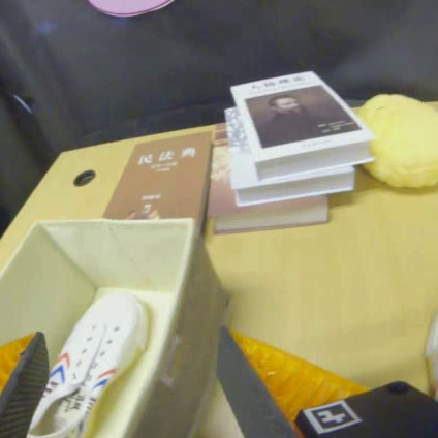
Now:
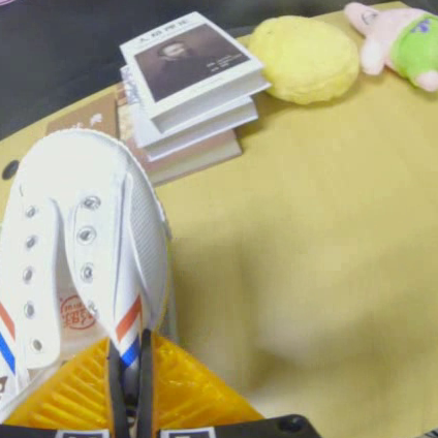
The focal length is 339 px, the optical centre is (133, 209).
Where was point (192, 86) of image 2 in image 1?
[301, 142]
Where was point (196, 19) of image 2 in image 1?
[312, 78]
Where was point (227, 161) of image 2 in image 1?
[312, 226]
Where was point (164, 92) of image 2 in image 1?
[272, 141]
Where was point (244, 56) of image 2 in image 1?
[355, 124]
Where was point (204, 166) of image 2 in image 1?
[284, 225]
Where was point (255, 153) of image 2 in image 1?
[339, 225]
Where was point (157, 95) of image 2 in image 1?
[264, 142]
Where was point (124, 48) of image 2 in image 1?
[235, 90]
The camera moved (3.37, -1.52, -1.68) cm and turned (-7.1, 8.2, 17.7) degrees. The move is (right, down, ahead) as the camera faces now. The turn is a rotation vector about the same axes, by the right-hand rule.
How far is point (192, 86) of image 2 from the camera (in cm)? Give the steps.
Match in image 1: (301, 142)
Lens distortion: too large to triangulate
Estimated depth ≈ 40.8 cm
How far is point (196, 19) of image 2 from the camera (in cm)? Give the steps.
Match in image 1: (312, 78)
Lens distortion: too large to triangulate
Estimated depth ≈ 51.8 cm
